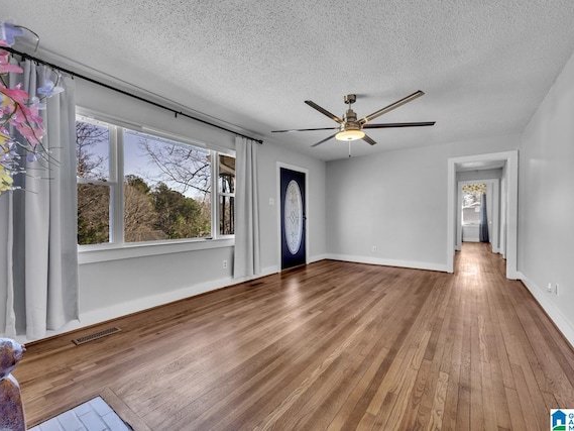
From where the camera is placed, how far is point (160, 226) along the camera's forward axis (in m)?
3.31

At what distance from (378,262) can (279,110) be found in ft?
12.7

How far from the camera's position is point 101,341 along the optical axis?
2.30 metres

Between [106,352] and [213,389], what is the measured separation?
41.6 inches

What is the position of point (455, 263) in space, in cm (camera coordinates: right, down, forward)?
(365, 105, 590)

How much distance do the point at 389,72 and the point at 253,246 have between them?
2.94 meters

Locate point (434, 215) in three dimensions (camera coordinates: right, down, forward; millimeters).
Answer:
(2775, 2, 5121)

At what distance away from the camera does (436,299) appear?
3432 mm

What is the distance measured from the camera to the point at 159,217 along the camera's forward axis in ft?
10.8

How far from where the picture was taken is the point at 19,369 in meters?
1.85

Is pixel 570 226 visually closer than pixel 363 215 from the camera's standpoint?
Yes

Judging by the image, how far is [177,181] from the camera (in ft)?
11.5

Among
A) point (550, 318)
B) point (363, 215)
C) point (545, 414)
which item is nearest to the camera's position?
point (545, 414)

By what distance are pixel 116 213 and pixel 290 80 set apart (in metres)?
2.29

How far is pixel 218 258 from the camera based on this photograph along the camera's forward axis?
3.94m

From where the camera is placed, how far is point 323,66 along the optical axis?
2.44 metres

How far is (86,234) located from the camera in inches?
105

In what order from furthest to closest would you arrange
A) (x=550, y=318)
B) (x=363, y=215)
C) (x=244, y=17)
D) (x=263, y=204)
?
1. (x=363, y=215)
2. (x=263, y=204)
3. (x=550, y=318)
4. (x=244, y=17)

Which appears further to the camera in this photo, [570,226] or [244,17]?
[570,226]

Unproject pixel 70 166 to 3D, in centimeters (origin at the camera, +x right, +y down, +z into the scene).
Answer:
(-193, -44, 239)

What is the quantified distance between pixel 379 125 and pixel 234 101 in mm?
1682

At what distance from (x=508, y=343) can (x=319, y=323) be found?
5.18 feet
